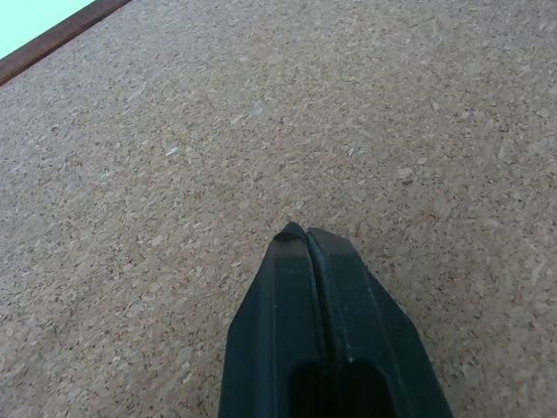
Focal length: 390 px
* **proximity winner pixel 93,391 vs pixel 357,7:** pixel 93,391
* **depth reading for pixel 451,168:** 11.4cm
* **pixel 230,161 vs pixel 534,187 farther:** pixel 230,161
* **point-to-point distance pixel 357,7–pixel 451,168:** 9.5cm
* **pixel 329,81 depth estimate:** 14.4cm
* **dist pixel 93,391 to pixel 329,81:** 12.2cm
* **camera depth of pixel 89,323:** 10.4cm
* **3D distance between pixel 89,323 and pixel 230,161:** 6.3cm
